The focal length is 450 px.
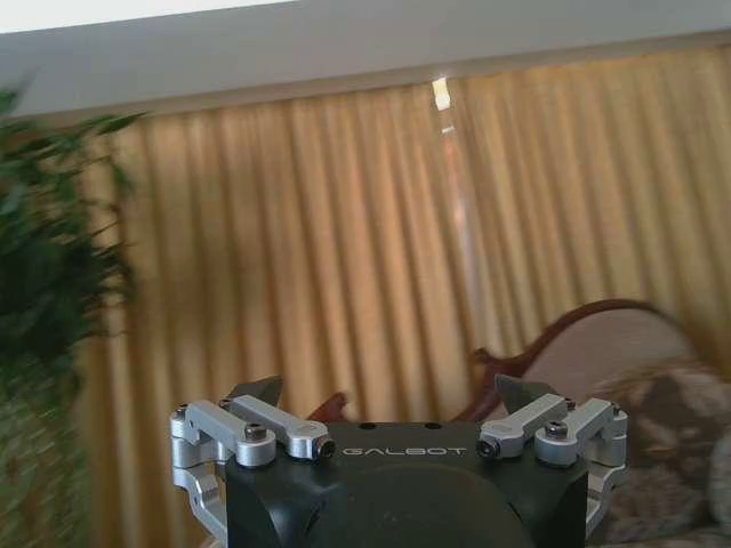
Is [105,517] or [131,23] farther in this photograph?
[105,517]

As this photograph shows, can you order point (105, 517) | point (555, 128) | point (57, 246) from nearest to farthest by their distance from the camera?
point (57, 246)
point (105, 517)
point (555, 128)

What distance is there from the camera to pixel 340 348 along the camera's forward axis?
7.200 feet

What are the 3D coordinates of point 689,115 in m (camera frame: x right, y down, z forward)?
(1.746, -0.889, 2.417)

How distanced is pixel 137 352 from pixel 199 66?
4.377 ft

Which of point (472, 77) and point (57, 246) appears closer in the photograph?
point (57, 246)

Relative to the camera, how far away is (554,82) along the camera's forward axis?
242.4 cm

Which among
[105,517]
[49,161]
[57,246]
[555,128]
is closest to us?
[57,246]

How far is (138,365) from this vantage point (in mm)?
2152

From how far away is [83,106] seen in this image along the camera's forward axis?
6.570 ft

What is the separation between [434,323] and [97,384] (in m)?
1.638

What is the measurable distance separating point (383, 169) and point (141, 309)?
1.385 m

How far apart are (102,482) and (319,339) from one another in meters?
1.192

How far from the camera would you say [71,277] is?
58.26 inches

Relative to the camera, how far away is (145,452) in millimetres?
2098

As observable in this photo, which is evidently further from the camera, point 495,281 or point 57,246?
point 495,281

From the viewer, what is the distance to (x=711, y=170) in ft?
7.813

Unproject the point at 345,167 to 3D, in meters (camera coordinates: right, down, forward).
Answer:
(-0.110, -0.575, 2.299)

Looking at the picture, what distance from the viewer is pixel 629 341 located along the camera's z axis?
163.1 cm

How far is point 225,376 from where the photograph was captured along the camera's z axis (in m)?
2.176

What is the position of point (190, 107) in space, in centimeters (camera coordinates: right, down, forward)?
(-89.9, -87.5, 227.7)

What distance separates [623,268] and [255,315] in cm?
188.1

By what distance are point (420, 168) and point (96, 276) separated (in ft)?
5.036
